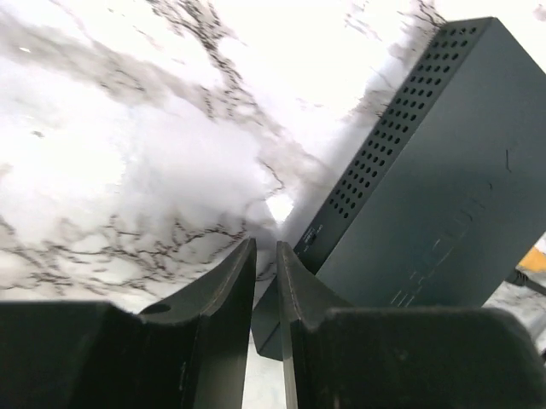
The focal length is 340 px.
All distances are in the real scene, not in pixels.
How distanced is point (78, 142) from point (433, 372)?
130 mm

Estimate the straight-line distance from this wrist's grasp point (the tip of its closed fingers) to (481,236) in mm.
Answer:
100

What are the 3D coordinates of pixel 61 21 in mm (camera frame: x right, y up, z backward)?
(-68, 59, -105)

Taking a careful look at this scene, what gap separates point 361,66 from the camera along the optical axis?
13.3cm

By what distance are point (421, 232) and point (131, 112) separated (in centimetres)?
12.4

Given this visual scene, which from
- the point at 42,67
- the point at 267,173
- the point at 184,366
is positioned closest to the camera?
the point at 184,366

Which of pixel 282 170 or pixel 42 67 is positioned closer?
pixel 42 67

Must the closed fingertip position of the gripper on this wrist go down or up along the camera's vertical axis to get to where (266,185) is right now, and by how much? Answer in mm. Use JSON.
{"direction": "up", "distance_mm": 29}

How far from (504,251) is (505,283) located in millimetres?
67

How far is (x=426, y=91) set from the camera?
0.415 ft

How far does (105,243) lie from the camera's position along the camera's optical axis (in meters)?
0.137

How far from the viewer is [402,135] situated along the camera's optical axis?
12.8 centimetres

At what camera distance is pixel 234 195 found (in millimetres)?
142

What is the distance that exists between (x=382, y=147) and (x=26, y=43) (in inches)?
5.08

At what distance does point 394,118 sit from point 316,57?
40 mm

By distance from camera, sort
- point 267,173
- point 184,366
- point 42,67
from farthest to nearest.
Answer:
1. point 267,173
2. point 42,67
3. point 184,366

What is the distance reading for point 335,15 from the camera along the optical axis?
0.404 feet

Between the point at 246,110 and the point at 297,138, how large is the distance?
24 mm

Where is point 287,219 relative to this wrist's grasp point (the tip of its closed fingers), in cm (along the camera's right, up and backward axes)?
(1.2, 1.4, -0.3)

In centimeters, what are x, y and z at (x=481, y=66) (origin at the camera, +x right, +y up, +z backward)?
(7.5, 5.2, -12.0)

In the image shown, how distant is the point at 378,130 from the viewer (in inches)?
5.56

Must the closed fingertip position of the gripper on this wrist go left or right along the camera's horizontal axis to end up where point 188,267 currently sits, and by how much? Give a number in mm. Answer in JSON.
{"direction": "left", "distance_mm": 32}

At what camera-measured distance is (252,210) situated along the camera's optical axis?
0.481 ft

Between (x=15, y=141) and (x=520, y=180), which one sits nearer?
(x=15, y=141)

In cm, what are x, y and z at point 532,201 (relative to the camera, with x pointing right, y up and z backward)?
(11.7, 0.3, -14.9)

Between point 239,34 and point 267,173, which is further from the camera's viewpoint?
point 267,173

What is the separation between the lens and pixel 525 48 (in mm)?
147
